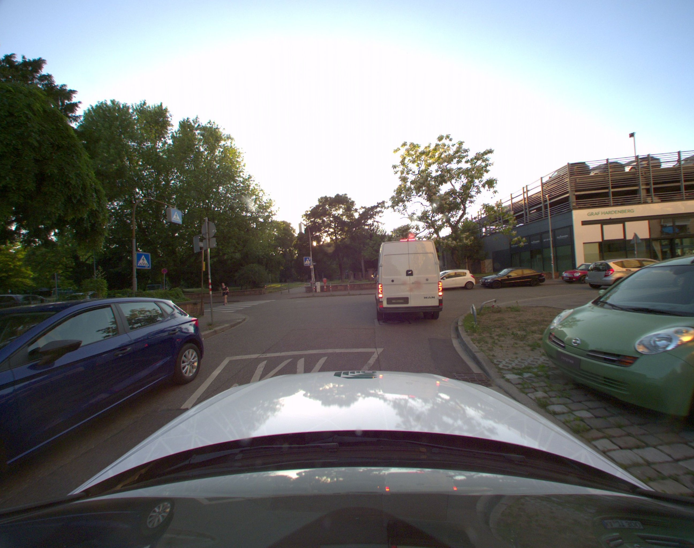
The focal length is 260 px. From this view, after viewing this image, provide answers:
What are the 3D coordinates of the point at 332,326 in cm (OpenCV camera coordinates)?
(-59, 163, 792)

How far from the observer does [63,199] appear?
17.8ft

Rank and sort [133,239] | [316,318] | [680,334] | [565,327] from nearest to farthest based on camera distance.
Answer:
[680,334] → [565,327] → [316,318] → [133,239]

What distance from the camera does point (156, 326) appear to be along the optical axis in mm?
3640

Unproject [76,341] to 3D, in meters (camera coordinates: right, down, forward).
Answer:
(-2.53, 0.62, 2.39)

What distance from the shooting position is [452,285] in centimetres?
1983

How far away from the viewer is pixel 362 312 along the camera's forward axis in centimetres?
1051

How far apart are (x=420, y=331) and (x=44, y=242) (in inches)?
602

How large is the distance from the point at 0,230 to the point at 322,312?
8.90m

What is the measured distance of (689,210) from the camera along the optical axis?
68.2 feet

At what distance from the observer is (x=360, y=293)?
20979 mm

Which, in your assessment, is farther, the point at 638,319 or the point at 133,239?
the point at 133,239

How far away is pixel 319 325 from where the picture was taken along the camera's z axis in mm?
8074

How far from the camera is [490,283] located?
764 inches

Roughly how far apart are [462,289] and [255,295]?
18.8 meters

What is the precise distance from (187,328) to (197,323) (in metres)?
0.32

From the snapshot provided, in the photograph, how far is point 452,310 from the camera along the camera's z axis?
1031cm

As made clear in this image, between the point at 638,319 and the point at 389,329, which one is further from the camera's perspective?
the point at 389,329

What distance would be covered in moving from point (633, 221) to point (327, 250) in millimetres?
33910

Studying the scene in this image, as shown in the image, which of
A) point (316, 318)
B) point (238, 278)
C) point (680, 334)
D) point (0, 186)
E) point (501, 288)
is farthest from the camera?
point (238, 278)

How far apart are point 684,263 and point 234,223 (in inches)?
1188

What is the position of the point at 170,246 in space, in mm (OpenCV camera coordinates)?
(-18147, -2583, 25966)

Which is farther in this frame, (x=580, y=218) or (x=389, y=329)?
(x=580, y=218)
